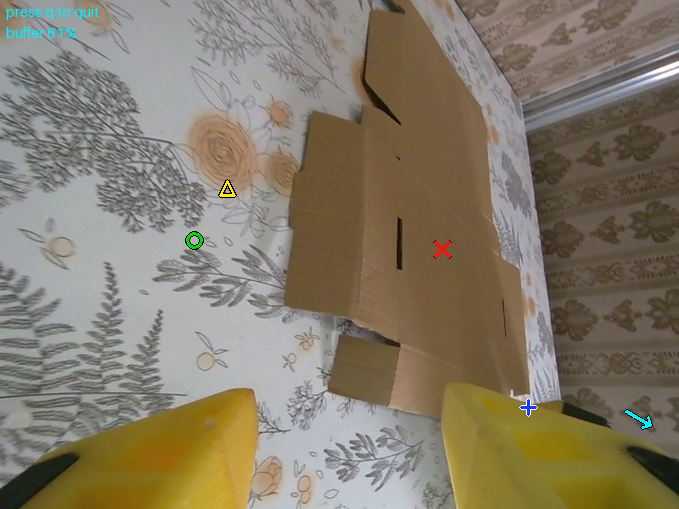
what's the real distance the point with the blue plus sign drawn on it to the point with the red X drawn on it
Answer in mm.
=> 265 mm
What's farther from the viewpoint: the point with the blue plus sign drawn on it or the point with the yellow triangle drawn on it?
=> the point with the yellow triangle drawn on it
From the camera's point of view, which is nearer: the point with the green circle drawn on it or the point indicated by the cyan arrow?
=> the point with the green circle drawn on it
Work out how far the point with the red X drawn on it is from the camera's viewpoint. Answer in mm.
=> 336 mm
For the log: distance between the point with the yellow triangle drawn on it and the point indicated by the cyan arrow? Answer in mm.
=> 666 mm
